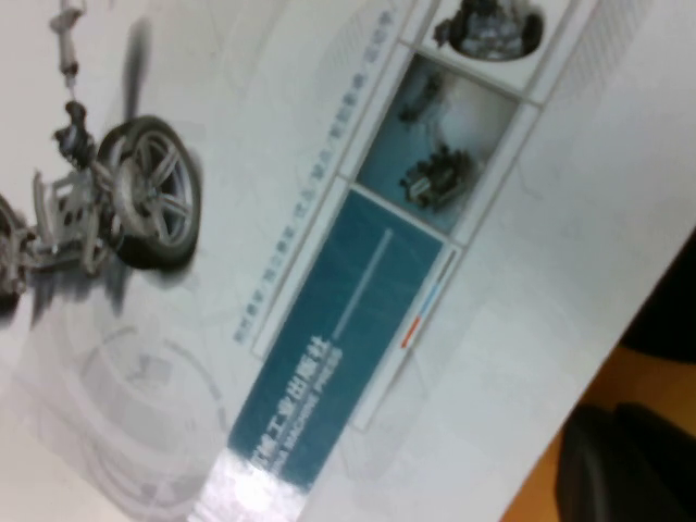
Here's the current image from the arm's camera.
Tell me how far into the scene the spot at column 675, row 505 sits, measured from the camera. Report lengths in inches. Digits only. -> 3.3
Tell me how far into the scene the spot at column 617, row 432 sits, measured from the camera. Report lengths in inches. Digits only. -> 4.0
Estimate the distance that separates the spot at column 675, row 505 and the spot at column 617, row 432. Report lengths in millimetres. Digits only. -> 19
